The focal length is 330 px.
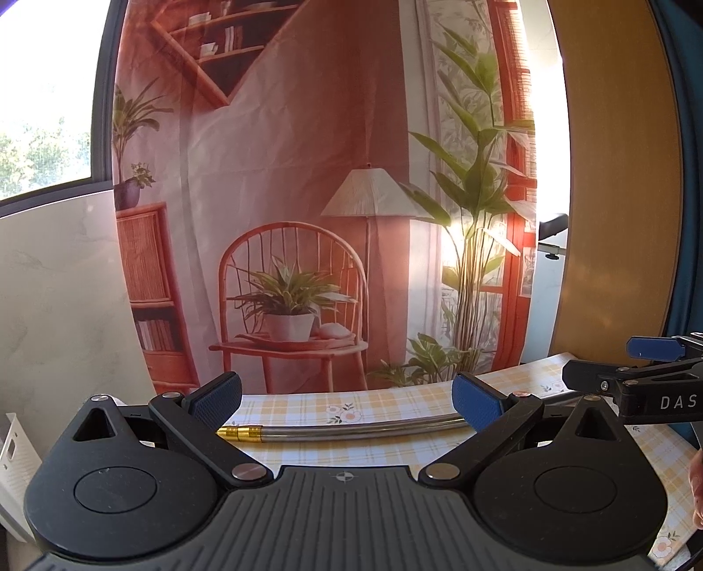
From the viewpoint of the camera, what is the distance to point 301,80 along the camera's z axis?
694mm

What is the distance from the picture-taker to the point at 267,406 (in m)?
0.611

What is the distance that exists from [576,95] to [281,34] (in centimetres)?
76.3

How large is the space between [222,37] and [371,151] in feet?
1.772

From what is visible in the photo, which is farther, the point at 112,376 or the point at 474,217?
the point at 112,376

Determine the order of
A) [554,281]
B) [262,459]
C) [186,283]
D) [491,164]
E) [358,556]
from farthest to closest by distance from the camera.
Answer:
[554,281], [186,283], [491,164], [262,459], [358,556]

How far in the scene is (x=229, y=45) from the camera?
2.133 feet

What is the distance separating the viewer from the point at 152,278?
2.794 ft

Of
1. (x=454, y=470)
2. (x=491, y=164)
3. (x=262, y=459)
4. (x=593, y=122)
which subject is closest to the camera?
(x=454, y=470)

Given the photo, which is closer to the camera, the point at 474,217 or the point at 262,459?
the point at 262,459

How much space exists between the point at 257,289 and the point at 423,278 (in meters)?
0.450

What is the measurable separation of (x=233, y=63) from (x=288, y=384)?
37.06 inches

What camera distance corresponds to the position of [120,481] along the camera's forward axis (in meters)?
0.047

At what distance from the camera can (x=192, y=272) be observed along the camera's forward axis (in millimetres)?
852

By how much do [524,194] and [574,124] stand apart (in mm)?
258

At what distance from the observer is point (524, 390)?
1.955 ft

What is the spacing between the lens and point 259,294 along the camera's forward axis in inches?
34.56

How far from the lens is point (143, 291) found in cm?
86.3

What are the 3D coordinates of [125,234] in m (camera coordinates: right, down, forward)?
(-0.657, -0.186, 0.809)

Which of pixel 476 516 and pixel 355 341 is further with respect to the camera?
pixel 355 341

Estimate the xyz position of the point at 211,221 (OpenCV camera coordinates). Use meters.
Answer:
(-0.354, -0.200, 0.808)

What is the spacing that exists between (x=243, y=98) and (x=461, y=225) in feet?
2.176

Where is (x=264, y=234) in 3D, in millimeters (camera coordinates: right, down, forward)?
(-210, -161, 824)
